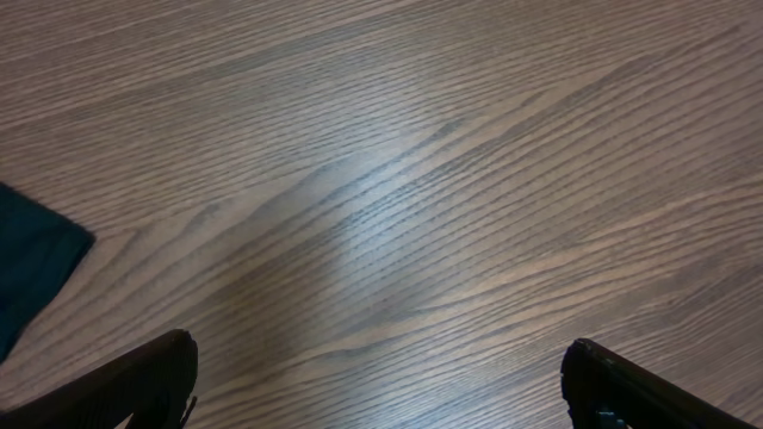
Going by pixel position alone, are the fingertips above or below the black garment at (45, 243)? Below
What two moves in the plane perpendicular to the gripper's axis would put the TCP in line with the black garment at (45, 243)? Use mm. Left 218 millimetres; down 53 millimetres
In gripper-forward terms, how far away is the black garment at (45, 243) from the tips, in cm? About 14.3 centimetres
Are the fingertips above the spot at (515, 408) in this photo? Yes
